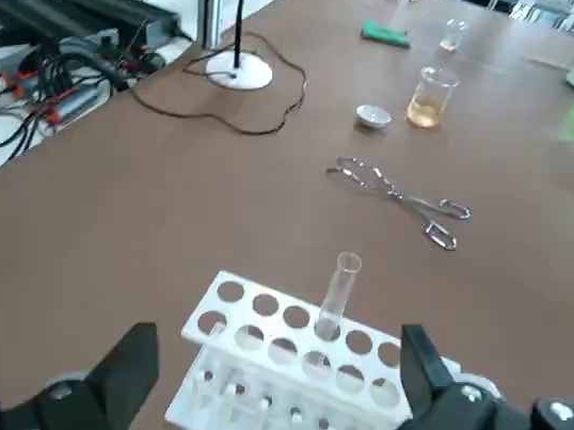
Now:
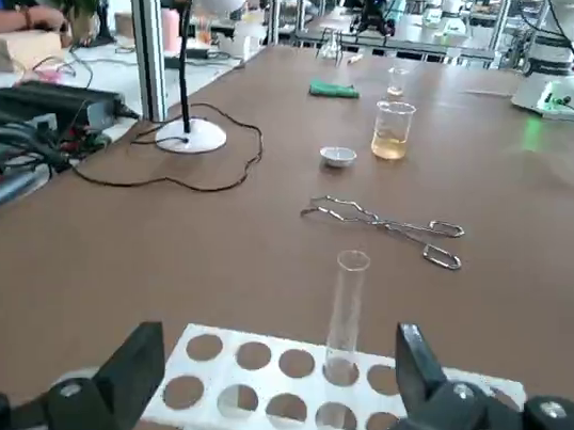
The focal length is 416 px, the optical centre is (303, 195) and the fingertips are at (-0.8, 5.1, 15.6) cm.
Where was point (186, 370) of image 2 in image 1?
[215, 307]
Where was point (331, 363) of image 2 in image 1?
[321, 321]
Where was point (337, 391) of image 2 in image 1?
[322, 343]
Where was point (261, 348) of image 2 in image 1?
[272, 300]
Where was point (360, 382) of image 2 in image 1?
[339, 340]
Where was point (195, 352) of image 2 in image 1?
[223, 294]
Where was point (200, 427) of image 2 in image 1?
[217, 348]
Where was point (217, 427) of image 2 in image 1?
[230, 351]
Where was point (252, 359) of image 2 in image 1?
[264, 307]
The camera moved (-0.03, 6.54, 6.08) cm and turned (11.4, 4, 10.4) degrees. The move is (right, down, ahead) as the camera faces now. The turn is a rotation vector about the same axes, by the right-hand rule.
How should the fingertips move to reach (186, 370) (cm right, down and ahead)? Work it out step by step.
In image 1: (215, 307)
Lens distortion: small
With the camera's turn undone = (215, 307) rotated by (-11.4, -4, -10.4) degrees = (208, 423)
Disparity in y = 423 - 370 = 53 px
Pixels from centre = 423 - 195 = 228 px
Depth = (focal length · move down - pixels from centre · move ahead) / disparity = (416 · 6.54 - 228 · 6.08) / 53 = (2720.64 - 1386.24) / 53 = 1334.4 / 53 = 25.2 cm
Right of the camera ≈ -7.2 cm
Down from the camera ≈ 10.7 cm
From the fingertips = (right, down, depth) - fingertips = (-7.2, 10.7, 25.2) - (-0.8, 5.1, 15.6) = (-6.4, 5.6, 9.6) cm
If I closed now, would that point be between the fingertips? no
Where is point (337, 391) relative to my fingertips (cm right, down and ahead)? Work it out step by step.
In image 1: (322, 343)
Lens distortion: small
With the camera's turn undone = (322, 343) rotated by (-11.4, -4, -10.4) degrees = (330, 440)
Disparity in y = 440 - 391 = 49 px
Pixels from centre = 440 - 195 = 245 px
Depth = (focal length · move down - pixels from centre · move ahead) / disparity = (416 · 6.54 - 245 · 6.08) / 49 = (2720.64 - 1489.6) / 49 = 1231.04 / 49 = 25.1 cm
Right of the camera = (x - centre x) · depth / focal length = (337 - 303) · 25.1 / 416 = 2.1 cm
Down from the camera = (y - centre y) · depth / focal length = (391 - 195) · 25.1 / 416 = 11.8 cm
From the fingertips = (right, down, depth) - fingertips = (2.1, 11.8, 25.1) - (-0.8, 5.1, 15.6) = (2.9, 6.7, 9.5) cm
If I closed now, would that point be between the fingertips? no
